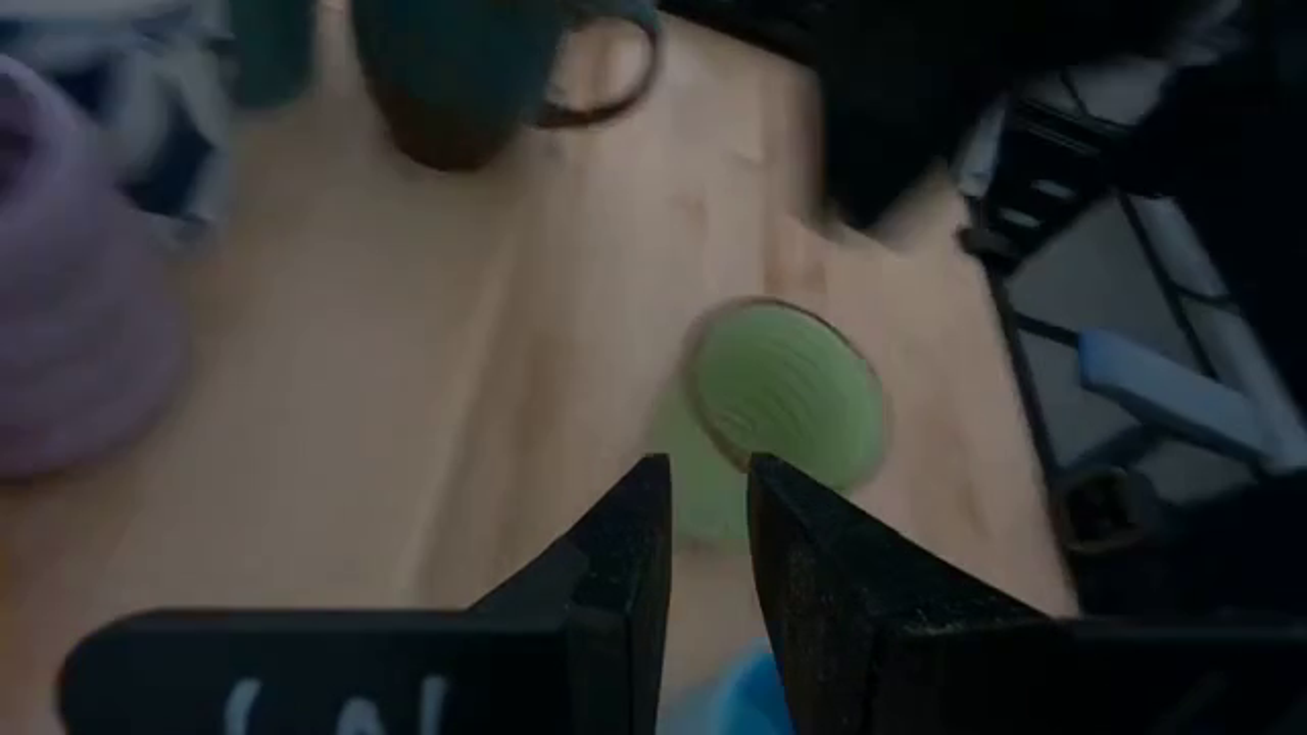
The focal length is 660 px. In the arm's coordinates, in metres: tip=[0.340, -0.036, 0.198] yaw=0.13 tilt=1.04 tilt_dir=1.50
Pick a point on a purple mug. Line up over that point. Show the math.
Purple mug: at (92, 325)
Going straight down, the gripper lands at: (544, 692)
Offset right in the image: about -0.144 m
Offset up in the image: about 0.066 m
Image right, in the arm's axes = (cos(yaw), sin(yaw)) = (cos(0.13), sin(0.13)) = (0.992, 0.130)
Image up, in the arm's axes = (-sin(yaw), cos(yaw)) = (-0.130, 0.992)
Move = offset right * image right + offset up * image up = -0.144 * (0.992, 0.130) + 0.066 * (-0.130, 0.992) = (-0.151, 0.047) m
Target = tip + move = (0.340, -0.036) + (-0.151, 0.047) = (0.189, 0.011) m
Length of the move = sqrt((-0.151)^2 + 0.047^2) = 0.158 m
Lined up to begin with (within 0.02 m)? 0.158 >= 0.02, so no
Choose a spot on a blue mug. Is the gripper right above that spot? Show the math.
Blue mug: at (456, 54)
Going straight down, the gripper lands at: (544, 692)
Offset right in the image: about -0.077 m
Offset up in the image: about 0.217 m
Image right, in the arm's axes = (cos(yaw), sin(yaw)) = (cos(0.13), sin(0.13)) = (0.992, 0.130)
Image up, in the arm's axes = (-sin(yaw), cos(yaw)) = (-0.130, 0.992)
Move = offset right * image right + offset up * image up = -0.077 * (0.992, 0.130) + 0.217 * (-0.130, 0.992) = (-0.105, 0.205) m
Target = tip + move = (0.340, -0.036) + (-0.105, 0.205) = (0.235, 0.169) m
Length of the move = sqrt((-0.105)^2 + 0.205^2) = 0.230 m
Lined up (within 0.02 m)? 0.230 >= 0.02, so no
